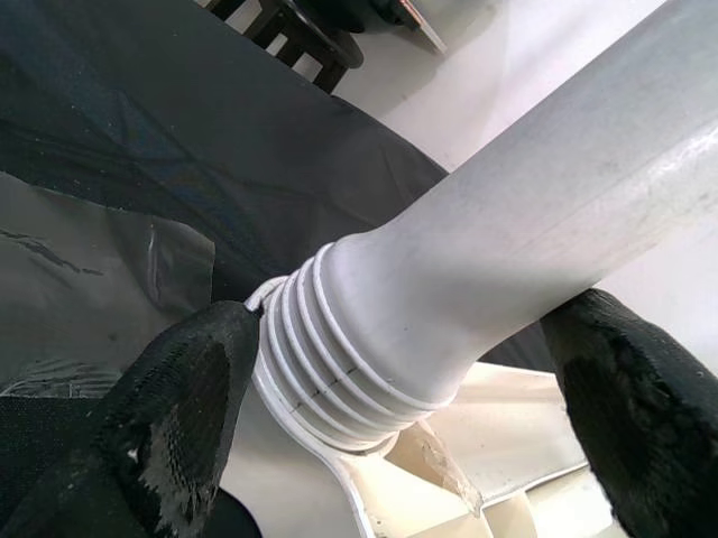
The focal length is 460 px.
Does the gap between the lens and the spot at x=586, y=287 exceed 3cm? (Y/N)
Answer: Y
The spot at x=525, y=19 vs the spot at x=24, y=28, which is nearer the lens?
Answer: the spot at x=24, y=28
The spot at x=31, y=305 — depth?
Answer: 11.4cm
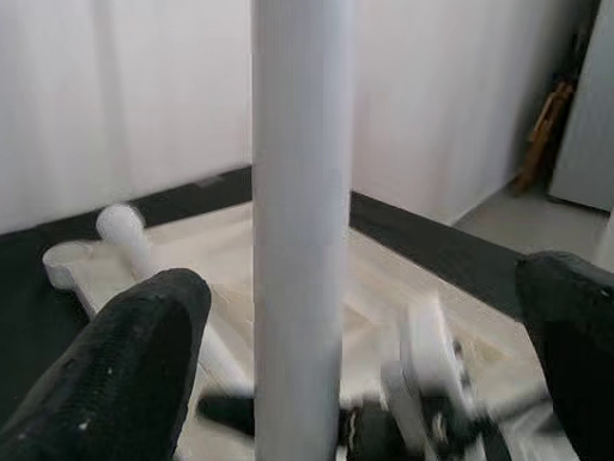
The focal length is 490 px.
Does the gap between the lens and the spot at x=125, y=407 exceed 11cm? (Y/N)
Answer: N
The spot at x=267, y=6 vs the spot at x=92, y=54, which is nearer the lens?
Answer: the spot at x=267, y=6
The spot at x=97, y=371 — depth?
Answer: 6.5cm
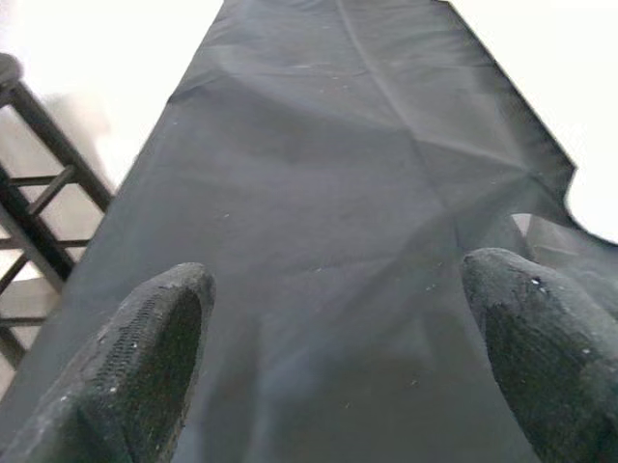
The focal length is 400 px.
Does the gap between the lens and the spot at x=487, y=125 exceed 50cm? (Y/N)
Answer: N
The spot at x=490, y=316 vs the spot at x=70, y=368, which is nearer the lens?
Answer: the spot at x=70, y=368
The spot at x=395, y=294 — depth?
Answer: 19.0cm
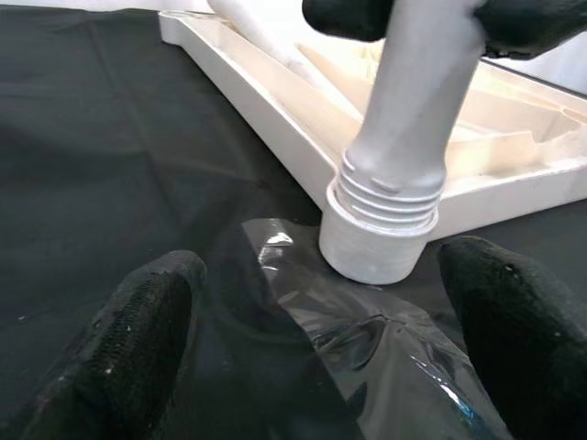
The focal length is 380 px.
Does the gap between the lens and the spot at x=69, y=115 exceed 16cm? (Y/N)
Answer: Y
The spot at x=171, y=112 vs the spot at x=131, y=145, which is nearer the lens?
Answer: the spot at x=131, y=145
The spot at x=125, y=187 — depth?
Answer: 22.8cm
